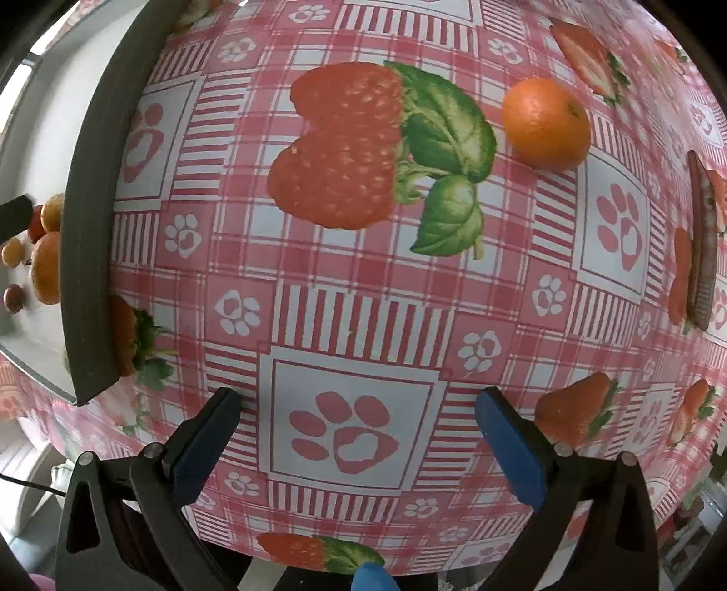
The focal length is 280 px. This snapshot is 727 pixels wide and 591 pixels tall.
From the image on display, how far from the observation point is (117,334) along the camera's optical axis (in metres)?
0.108

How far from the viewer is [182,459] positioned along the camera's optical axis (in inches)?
2.37

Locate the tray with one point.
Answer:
[86, 227]

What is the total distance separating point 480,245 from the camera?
0.101 m

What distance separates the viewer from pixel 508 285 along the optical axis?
10.4cm

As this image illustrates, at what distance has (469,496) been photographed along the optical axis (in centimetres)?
12.5

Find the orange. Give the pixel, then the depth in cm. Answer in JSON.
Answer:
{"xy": [545, 123], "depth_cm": 6.4}

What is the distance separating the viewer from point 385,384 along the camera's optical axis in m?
0.111

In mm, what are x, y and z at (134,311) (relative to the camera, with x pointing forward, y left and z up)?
(106, 110, -1)

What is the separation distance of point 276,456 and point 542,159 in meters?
0.175

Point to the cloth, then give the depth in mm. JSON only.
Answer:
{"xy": [355, 318], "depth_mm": 106}

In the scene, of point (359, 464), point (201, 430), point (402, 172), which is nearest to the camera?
point (201, 430)

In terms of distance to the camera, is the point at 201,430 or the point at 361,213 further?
the point at 361,213

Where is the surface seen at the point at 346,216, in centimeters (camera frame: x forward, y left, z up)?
(9.9, 0.4, 3.5)

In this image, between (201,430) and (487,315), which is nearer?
(201,430)

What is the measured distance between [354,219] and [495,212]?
0.057 meters

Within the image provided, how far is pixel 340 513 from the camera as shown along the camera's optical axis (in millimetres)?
127

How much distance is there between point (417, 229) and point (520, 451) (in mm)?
86

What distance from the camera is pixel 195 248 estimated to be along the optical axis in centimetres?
10.1

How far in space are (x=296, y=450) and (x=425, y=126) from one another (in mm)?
153
